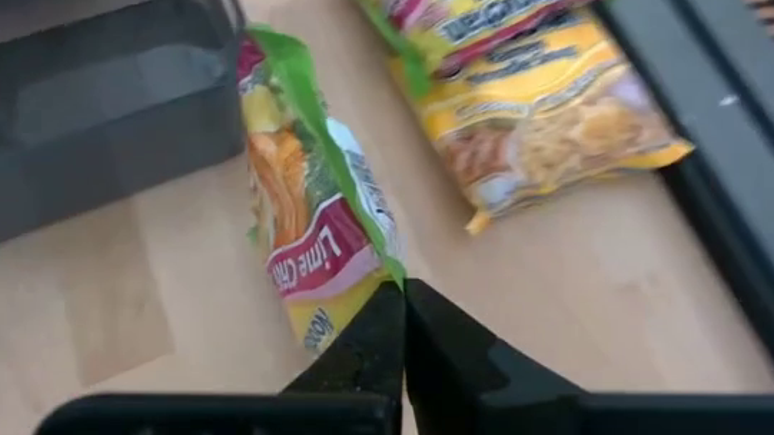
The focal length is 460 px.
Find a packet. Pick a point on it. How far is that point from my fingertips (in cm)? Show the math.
Where the fingertips would meet: at (396, 299), depth: about 10.9 cm
Packet: at (542, 118), depth: about 24.9 cm
Forward = object depth - fingertip depth = 24.9 - 10.9 = 14.0 cm
Right of the fingertips: about 9.3 cm
Down from the fingertips: about -7.3 cm
Total distance = sqrt(forward^2 + right^2 + down^2) = sqrt(14.0^2 + 9.3^2 + (-7.3)^2) = 18.3 cm
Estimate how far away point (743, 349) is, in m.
0.257
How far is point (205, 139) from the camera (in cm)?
23.2
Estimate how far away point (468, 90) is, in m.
0.258
